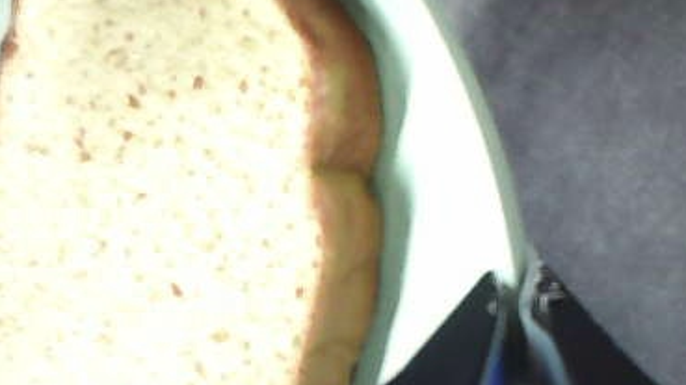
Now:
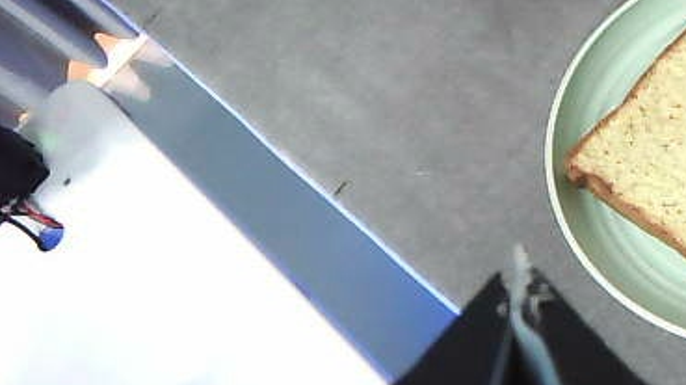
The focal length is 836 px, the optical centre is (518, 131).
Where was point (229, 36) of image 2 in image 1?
hidden
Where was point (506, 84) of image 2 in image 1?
hidden
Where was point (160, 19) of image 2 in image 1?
hidden
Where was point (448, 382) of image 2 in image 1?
on the gripper
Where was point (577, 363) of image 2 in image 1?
on the gripper
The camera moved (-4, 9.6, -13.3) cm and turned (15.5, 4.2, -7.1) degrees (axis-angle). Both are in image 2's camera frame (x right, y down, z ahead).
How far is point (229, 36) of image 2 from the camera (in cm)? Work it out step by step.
Same point in image 1: hidden, so can't triangulate
Depth ~ 54.6 cm
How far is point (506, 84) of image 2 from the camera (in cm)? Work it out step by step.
Same point in image 1: hidden, so can't triangulate
Depth ~ 46.0 cm
